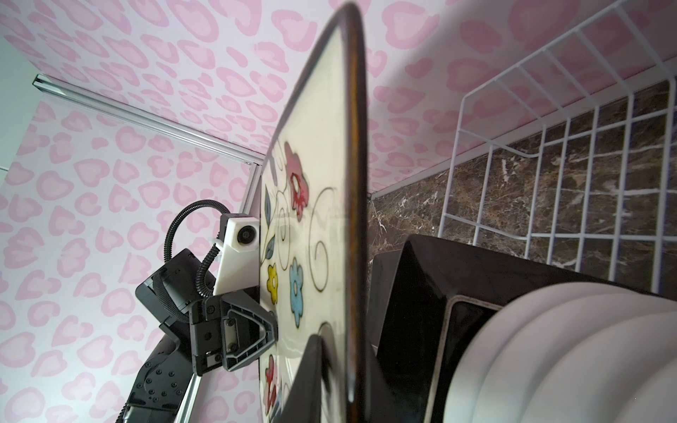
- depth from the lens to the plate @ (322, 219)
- Approximately 8.8 centimeters
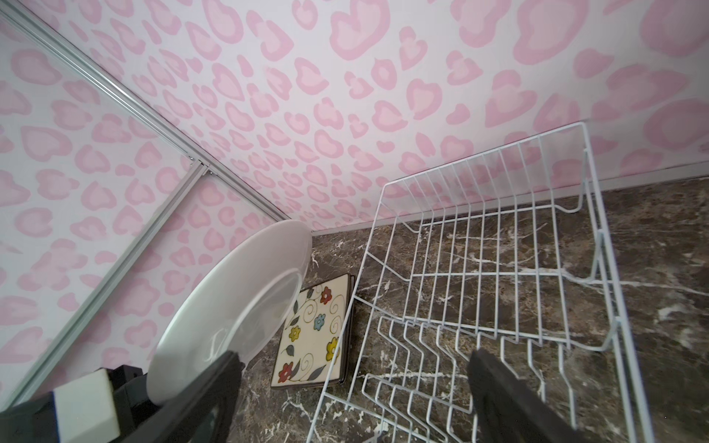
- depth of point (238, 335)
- Approximately 21.8 centimeters
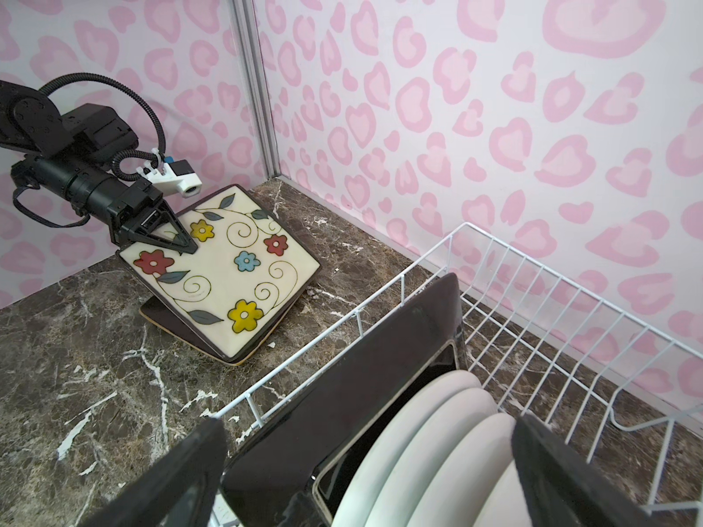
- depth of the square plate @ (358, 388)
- Approximately 19.2 centimeters
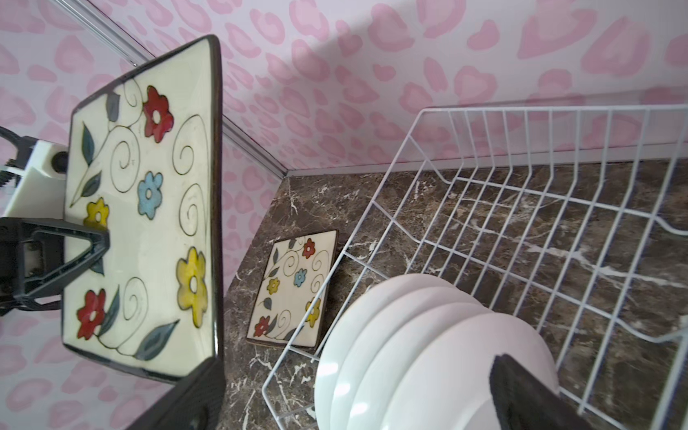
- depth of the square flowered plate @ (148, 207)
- Approximately 22.3 centimeters
